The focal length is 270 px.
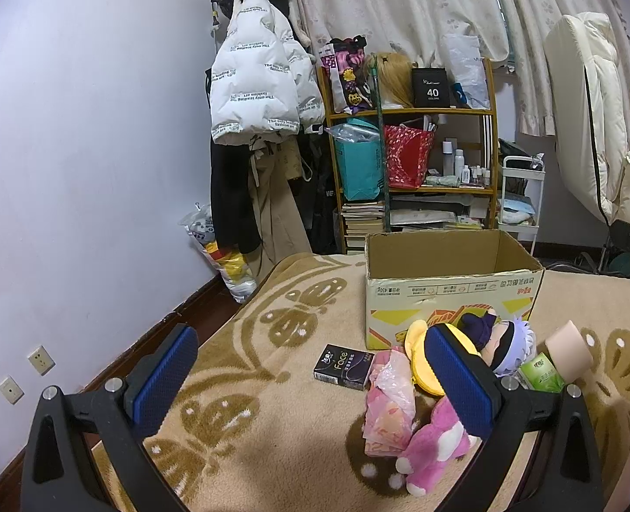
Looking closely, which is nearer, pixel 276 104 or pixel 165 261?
pixel 276 104

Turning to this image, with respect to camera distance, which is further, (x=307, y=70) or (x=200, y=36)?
(x=200, y=36)

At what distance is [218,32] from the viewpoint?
3.321 ft

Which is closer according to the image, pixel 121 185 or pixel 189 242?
pixel 121 185

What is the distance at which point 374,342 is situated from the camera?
335 mm

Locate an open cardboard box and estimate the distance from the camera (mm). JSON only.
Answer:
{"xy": [451, 286], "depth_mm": 282}

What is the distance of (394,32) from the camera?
0.871 metres

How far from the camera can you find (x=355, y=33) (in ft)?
3.007

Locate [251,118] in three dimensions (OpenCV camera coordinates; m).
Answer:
(-0.190, -0.413, 0.719)

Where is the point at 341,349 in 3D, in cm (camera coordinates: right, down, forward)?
(3.3, 11.9, 32.9)

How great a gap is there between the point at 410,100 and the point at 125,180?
1.183 metres

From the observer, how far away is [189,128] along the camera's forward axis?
1.045 metres

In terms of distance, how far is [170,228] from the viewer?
1047mm

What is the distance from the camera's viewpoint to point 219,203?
1.010 metres

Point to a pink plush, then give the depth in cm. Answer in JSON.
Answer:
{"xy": [435, 443], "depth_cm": 17.2}

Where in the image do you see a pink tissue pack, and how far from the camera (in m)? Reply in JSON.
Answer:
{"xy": [391, 404], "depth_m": 0.241}

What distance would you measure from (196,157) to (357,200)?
2.517 ft

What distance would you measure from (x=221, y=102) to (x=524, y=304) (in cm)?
90.3

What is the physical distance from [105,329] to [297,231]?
926 mm

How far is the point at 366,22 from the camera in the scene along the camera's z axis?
873mm
